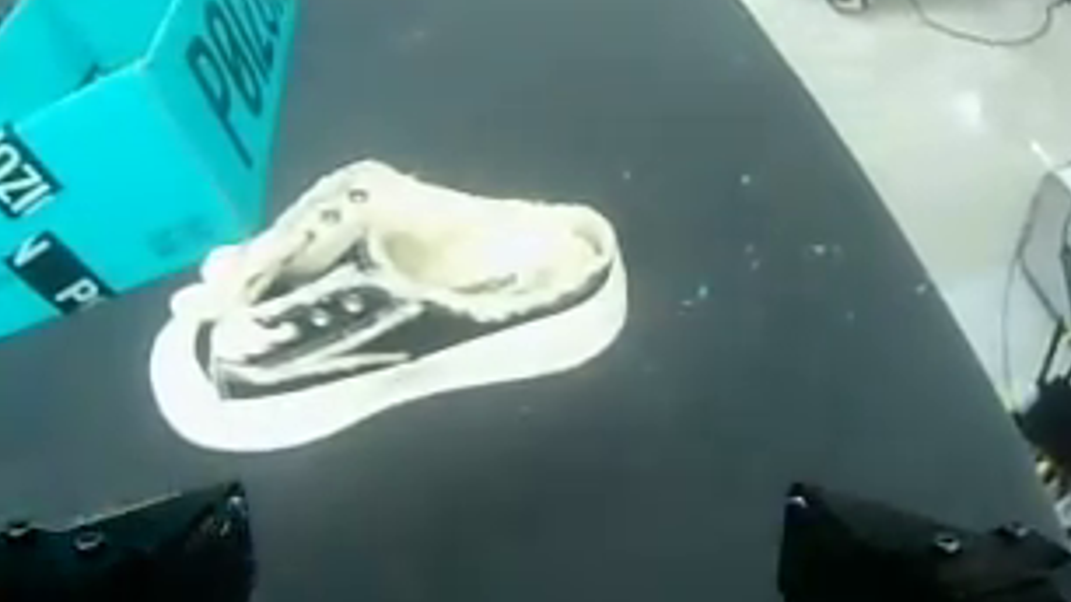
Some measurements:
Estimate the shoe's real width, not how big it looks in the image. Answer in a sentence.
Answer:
Edge to edge, the shoe spans 11.9cm.
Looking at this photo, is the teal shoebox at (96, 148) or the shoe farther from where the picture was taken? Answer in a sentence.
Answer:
Comparing how far the teal shoebox at (96, 148) and the shoe are from the camera, the farther is the teal shoebox.
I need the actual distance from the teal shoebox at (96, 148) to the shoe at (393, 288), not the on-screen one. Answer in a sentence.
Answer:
The real-world distance between the teal shoebox at (96, 148) and the shoe at (393, 288) is approximately 25.0cm.
